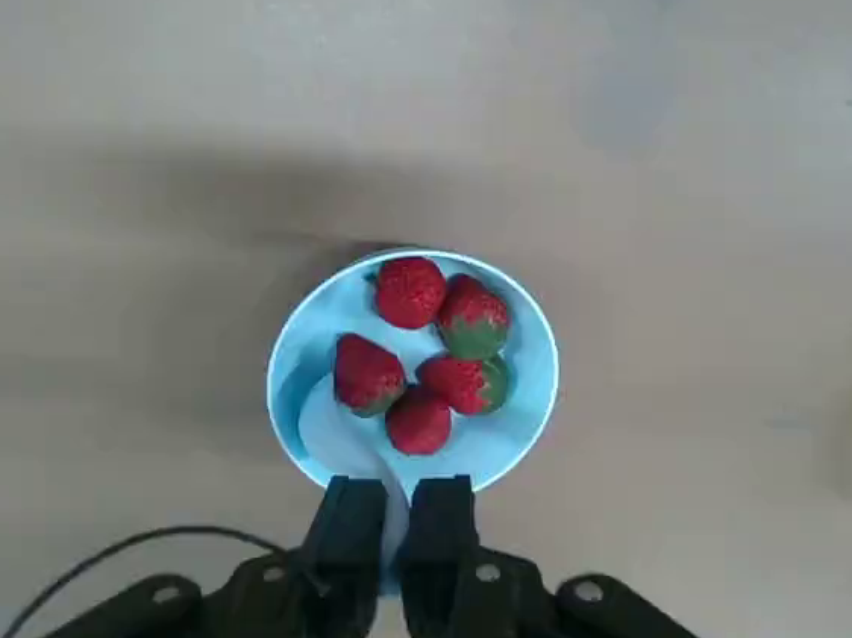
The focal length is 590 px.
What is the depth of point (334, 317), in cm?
26.0
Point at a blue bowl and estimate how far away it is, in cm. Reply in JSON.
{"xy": [485, 444], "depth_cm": 27.3}
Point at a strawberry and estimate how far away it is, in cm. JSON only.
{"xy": [367, 376], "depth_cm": 25.4}
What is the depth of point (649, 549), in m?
0.37
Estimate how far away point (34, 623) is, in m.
0.30
